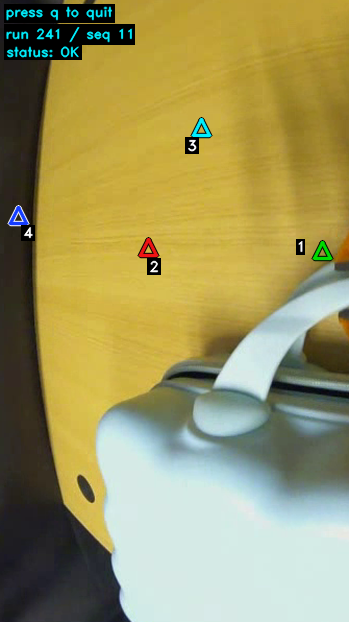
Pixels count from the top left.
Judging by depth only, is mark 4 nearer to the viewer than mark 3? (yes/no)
No
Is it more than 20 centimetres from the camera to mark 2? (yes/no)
Yes
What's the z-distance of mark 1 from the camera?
21.2 centimetres
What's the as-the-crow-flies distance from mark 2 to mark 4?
33.4 centimetres
